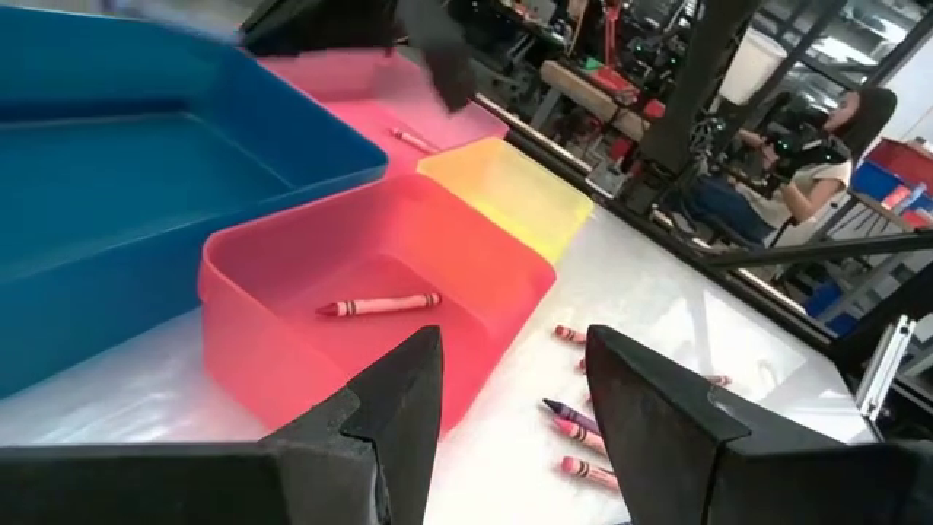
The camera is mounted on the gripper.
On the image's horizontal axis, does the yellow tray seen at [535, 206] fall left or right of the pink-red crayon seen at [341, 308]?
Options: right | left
right
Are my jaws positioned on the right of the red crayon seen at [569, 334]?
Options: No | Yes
No
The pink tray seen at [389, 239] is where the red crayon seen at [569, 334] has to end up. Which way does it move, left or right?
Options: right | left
left
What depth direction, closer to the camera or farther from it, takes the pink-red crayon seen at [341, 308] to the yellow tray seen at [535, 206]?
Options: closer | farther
farther
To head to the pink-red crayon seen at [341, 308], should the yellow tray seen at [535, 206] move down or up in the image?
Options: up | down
down
